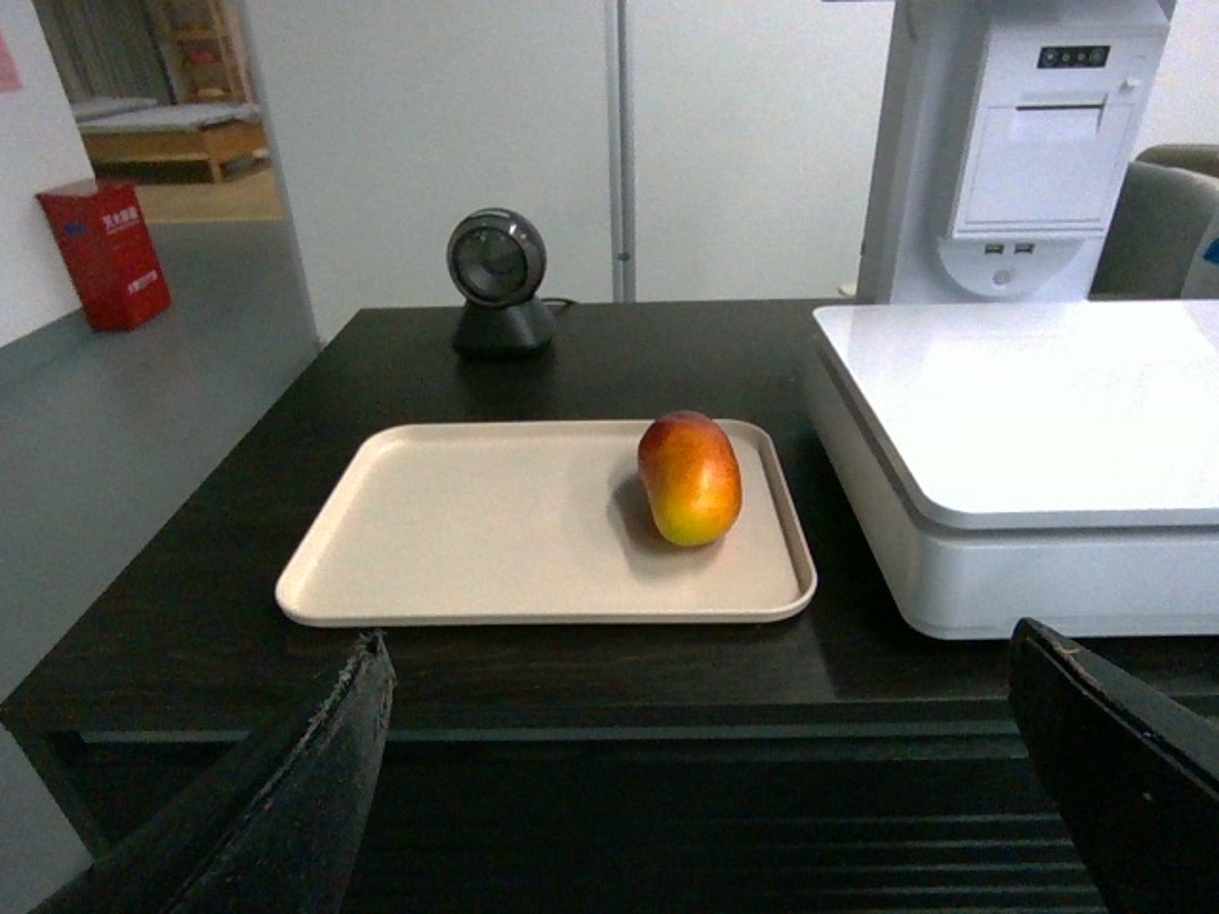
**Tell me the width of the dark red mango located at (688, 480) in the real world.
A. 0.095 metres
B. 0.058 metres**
B

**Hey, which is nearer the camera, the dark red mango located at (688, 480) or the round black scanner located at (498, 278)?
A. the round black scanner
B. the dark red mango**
B

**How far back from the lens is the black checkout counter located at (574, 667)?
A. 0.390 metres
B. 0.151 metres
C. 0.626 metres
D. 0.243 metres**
A

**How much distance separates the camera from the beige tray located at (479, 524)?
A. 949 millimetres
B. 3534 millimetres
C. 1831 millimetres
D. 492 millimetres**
D

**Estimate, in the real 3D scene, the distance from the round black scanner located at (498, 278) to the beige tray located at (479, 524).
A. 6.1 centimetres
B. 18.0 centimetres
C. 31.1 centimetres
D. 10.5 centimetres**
C

